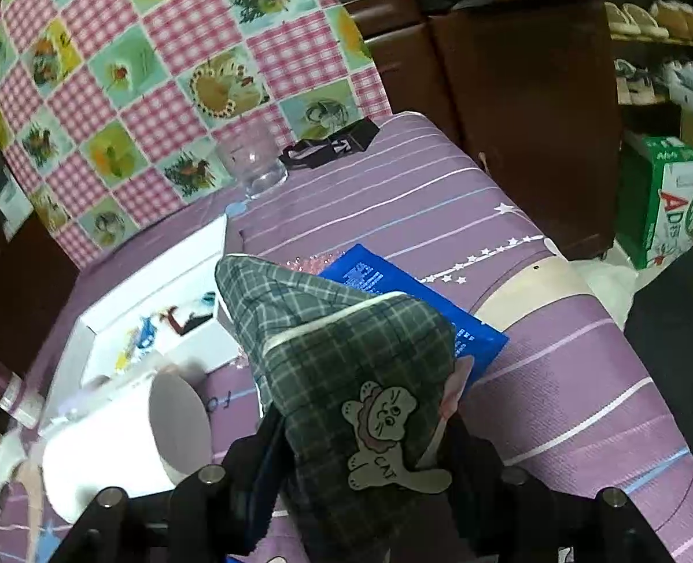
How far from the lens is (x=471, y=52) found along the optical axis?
485 mm

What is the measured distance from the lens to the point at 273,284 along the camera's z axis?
0.394 feet

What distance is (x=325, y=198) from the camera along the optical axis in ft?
1.31

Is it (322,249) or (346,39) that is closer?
(322,249)

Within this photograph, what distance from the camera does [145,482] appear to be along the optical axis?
14.9 cm

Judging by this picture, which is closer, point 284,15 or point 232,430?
point 232,430

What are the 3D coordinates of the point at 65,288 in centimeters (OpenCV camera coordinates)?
(-74.9, -0.6, 73.0)

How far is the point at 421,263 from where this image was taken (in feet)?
0.84

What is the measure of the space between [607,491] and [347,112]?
0.61 meters

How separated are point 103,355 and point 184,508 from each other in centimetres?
40.6

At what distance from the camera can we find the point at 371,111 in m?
0.56

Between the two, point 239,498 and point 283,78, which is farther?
point 283,78

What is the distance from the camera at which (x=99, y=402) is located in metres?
0.20

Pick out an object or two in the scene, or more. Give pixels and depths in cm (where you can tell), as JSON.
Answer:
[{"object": "glass", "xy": [254, 156]}, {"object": "grey plaid slipper", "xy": [341, 354], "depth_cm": 9.7}, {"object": "pink chequered chair cover", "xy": [162, 64], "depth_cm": 42.4}]

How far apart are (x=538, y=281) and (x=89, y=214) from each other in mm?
792

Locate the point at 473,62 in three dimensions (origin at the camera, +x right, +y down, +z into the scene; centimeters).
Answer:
(20.9, -38.2, 49.8)

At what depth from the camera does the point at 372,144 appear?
47.8cm
